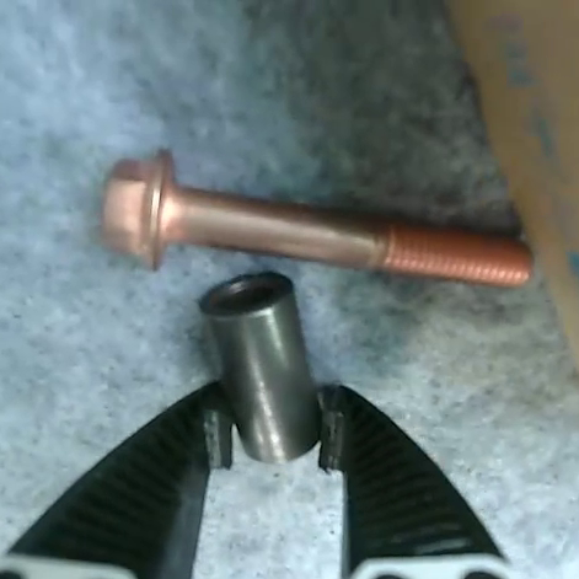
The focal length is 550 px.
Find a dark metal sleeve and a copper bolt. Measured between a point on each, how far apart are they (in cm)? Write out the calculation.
Dark metal sleeve: at (262, 363), depth ≈ 9.9 cm
Copper bolt: at (303, 234), depth ≈ 9.4 cm
Difference across the image ≈ 2.4 cm
Depth difference = 9.9 - 9.4 = 0.5 cm
Total distance = √(difference across the image² + depth difference²) = √(2.4² + 0.5²) = 2.5 cm
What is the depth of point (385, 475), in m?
0.095
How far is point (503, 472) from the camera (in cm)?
12.3
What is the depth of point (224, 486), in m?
0.128
